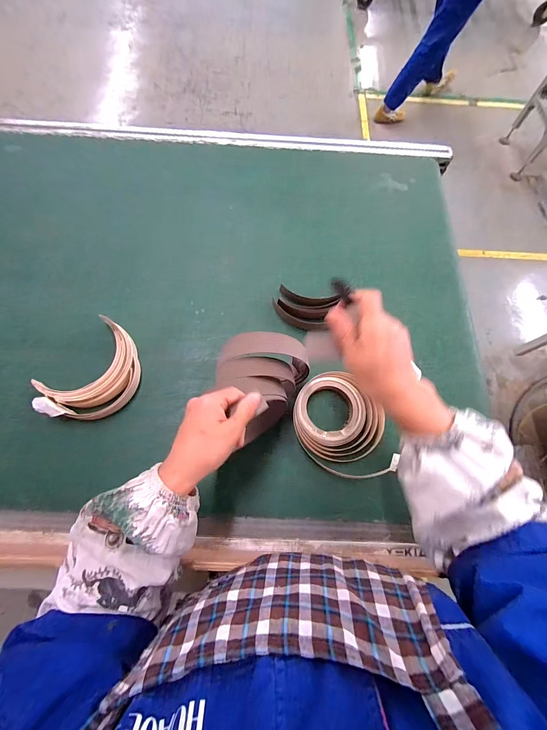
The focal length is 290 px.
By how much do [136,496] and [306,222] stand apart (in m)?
0.595

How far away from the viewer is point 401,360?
288 mm

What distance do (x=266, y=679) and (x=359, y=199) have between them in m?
0.775

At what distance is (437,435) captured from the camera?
28.7cm

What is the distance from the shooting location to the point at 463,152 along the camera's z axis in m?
2.120

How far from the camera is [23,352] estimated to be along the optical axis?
20.73 inches

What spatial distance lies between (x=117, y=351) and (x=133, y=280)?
177mm

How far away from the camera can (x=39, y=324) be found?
1.777ft

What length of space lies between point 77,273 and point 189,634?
24.22 inches

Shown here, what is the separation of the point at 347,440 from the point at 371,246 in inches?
15.95

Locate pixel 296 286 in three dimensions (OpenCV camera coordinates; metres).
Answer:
(0.044, -0.154, 0.572)

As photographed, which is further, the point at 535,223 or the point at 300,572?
the point at 535,223

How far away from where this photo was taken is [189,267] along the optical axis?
597 millimetres

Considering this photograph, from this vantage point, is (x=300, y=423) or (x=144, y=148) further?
(x=144, y=148)

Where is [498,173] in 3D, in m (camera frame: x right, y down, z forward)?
(1.574, -1.339, 2.049)

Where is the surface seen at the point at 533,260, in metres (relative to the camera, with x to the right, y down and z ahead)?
(1.583, -0.637, 1.785)

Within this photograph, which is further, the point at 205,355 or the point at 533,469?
the point at 533,469

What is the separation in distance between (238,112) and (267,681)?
286.7 centimetres

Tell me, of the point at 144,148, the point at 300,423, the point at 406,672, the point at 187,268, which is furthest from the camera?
the point at 144,148

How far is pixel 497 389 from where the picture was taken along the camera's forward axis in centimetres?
152.3

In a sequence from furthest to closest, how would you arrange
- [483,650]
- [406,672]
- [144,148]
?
[144,148], [483,650], [406,672]

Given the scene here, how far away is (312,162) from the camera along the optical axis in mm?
685

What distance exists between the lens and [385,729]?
0.536 feet
